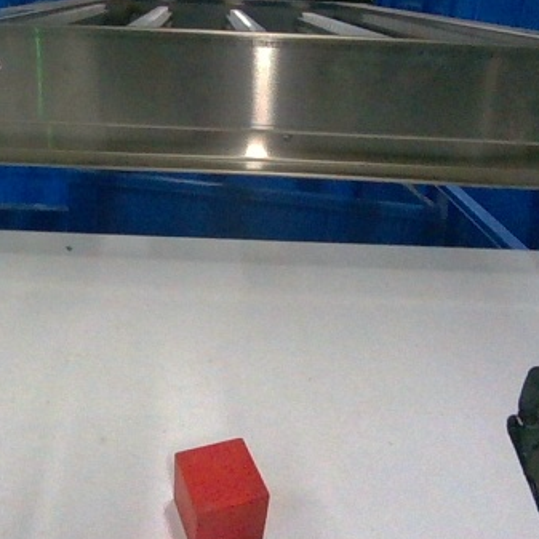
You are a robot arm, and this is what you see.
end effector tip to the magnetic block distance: 0.209m.
